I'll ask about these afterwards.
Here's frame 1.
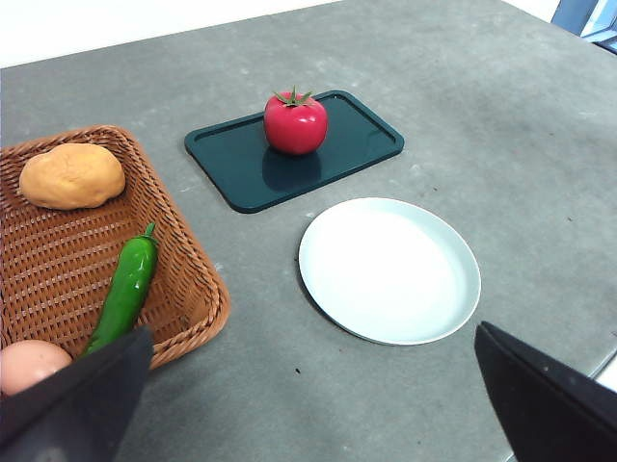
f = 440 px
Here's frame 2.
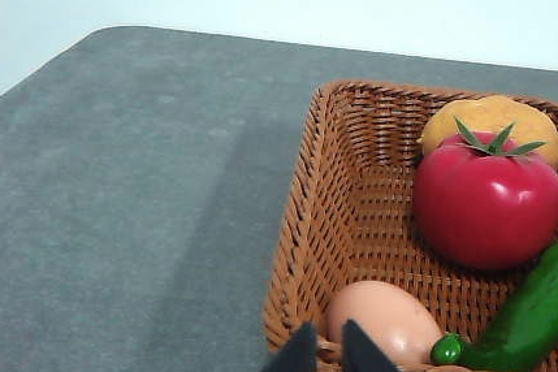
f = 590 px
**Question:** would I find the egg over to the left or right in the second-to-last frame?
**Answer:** Left

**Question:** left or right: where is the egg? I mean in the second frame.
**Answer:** Right

